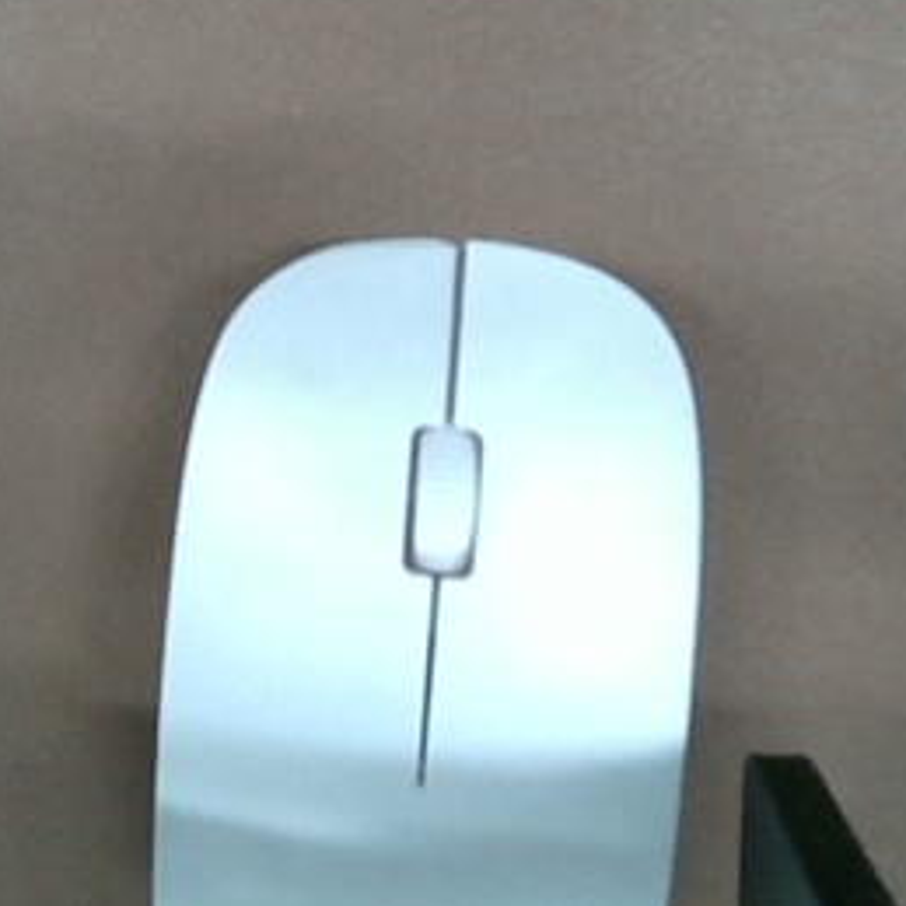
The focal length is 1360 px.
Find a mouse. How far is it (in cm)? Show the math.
Location: (421, 722)
Edges: (161, 677), (691, 715)
Apparent size = √((691 - 161)² + (715 - 677)²) = 531 px
Physical size ≈ 5.4 cm
Distance = focal length · physical size / apparent size = 1360 · 5.4 / 531 = 13.8 cm
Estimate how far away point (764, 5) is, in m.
0.153
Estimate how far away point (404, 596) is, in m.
0.135
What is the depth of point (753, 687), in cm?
16.2
